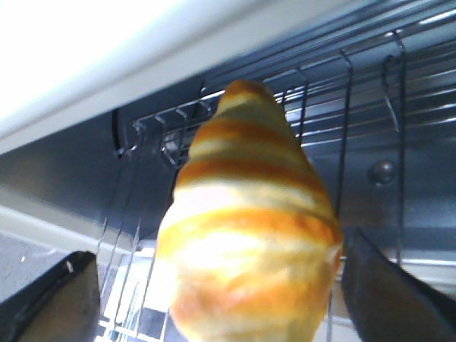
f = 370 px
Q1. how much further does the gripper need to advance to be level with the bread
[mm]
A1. 10 mm

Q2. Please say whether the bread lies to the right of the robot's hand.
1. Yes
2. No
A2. 1

